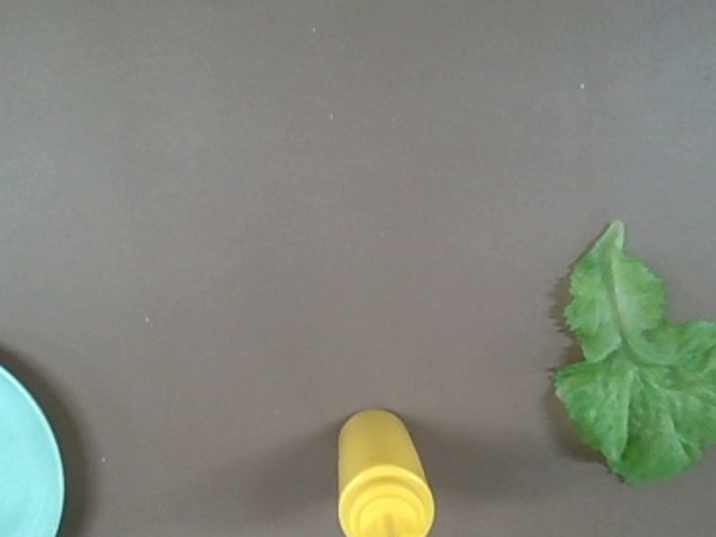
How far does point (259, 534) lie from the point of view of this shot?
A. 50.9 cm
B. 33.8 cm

A

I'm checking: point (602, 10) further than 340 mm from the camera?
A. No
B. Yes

B

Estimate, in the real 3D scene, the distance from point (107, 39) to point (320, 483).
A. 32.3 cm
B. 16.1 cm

A

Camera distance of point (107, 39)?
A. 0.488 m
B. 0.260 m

A

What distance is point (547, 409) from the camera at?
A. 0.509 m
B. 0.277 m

A

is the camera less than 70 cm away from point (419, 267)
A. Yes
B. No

A

